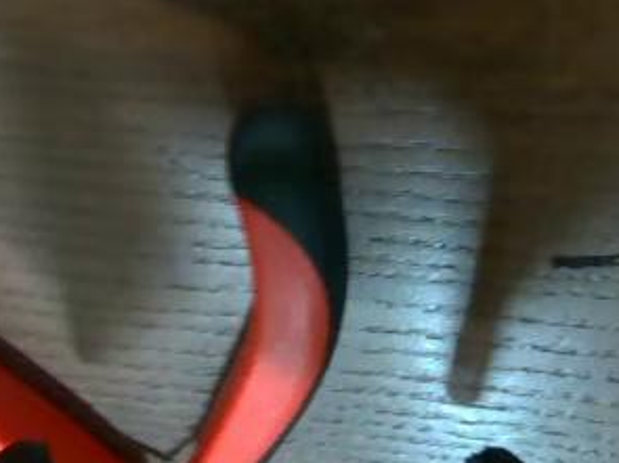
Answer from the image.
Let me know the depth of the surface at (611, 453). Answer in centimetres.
10.7
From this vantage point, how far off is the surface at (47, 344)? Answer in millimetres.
107
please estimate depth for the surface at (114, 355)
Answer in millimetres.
106
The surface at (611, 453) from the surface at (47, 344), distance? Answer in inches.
3.5
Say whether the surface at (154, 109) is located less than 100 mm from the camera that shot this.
Yes.
